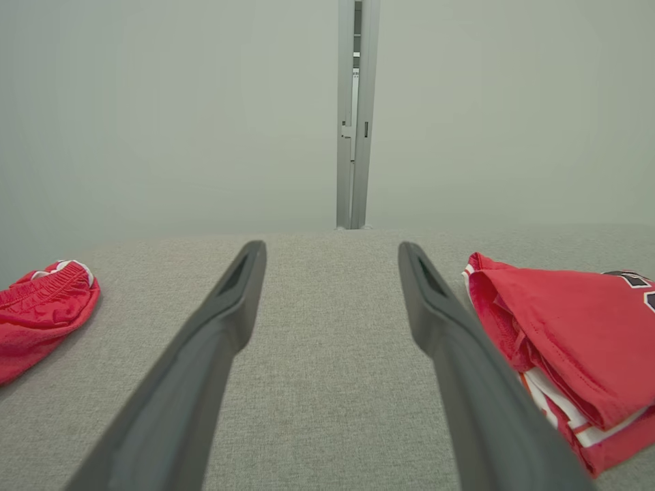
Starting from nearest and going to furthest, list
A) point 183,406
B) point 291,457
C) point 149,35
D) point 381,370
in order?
point 183,406 < point 291,457 < point 381,370 < point 149,35

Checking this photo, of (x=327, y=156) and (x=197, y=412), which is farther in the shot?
(x=327, y=156)

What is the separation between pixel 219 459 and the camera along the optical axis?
222 mm

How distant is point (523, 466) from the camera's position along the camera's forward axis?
0.055m

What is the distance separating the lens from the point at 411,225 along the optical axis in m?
0.895

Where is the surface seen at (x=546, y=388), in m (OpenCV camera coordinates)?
(0.167, 0.109, 0.256)

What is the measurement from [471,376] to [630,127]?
1.122 metres

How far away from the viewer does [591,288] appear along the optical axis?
1.029 feet

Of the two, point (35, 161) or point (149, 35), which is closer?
point (149, 35)

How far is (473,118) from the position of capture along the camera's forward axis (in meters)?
0.785

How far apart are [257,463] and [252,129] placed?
26.69 inches

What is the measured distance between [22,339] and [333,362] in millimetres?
259

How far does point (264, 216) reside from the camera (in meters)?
0.842

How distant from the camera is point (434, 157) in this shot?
81.8 cm

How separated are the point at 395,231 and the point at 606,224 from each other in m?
0.387

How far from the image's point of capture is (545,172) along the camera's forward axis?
866 mm

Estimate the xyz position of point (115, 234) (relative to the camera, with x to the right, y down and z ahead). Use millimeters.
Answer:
(-533, -27, 820)

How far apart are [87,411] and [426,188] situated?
0.794 m

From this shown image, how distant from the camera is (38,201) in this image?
0.765 metres

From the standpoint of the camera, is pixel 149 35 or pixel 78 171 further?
pixel 78 171

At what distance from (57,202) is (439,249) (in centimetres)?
86.9

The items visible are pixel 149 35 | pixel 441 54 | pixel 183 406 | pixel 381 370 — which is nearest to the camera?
pixel 183 406

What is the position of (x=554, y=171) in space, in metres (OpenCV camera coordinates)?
(0.596, -0.195, 0.868)
